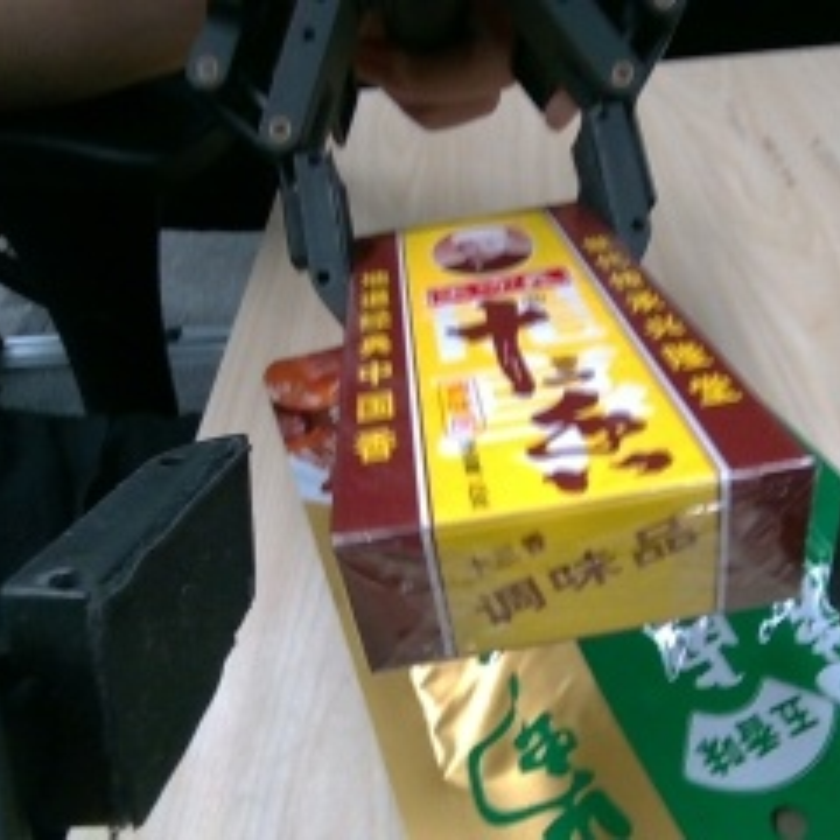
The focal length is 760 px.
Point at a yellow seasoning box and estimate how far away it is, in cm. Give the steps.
Location: (575, 481)
Opposite edges: (338, 457), (750, 394)
Span in the image = √((750 − 338)² + (457 − 394)²) = 417 px
Real span ≈ 6.2 cm
Distance = focal length × real span / span in the image = 760 × 6.2 / 417 = 11.3 cm
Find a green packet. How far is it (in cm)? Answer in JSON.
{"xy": [719, 726], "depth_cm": 18.8}
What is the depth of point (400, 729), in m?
0.20
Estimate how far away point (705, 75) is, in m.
0.46
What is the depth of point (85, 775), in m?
0.07
